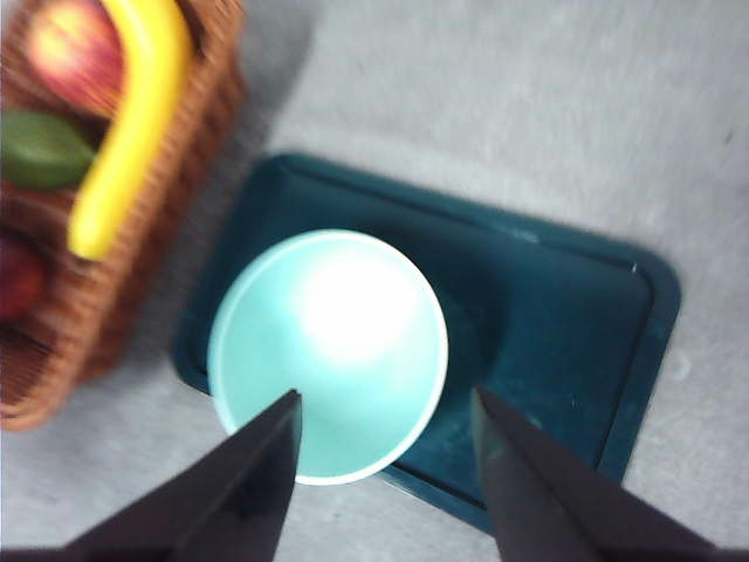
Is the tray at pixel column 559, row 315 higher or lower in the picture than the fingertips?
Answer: In the picture, the tray at pixel column 559, row 315 appears higher than the fingertips.
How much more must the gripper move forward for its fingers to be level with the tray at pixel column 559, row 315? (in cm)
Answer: It's 14.9 centimeters.
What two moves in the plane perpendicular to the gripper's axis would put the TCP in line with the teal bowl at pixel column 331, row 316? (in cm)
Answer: Shift 3.1 centimeters left and 6.0 centimeters down.
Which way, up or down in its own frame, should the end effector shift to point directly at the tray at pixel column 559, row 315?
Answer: You'd move down.
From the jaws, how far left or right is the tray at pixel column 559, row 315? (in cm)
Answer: Should be 9.2 centimeters right.
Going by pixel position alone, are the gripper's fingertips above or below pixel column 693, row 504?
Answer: In the frame, the gripper's fingertips are above pixel column 693, row 504.
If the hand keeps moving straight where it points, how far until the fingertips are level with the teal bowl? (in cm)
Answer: Approximately 17.5 centimeters.
